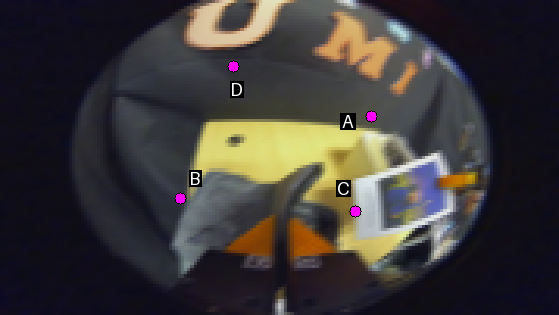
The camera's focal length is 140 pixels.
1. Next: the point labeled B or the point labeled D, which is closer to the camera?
point labeled D
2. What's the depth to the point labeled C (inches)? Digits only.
17.1
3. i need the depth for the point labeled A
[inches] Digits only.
28.7
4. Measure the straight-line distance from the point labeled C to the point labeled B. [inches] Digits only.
36.7
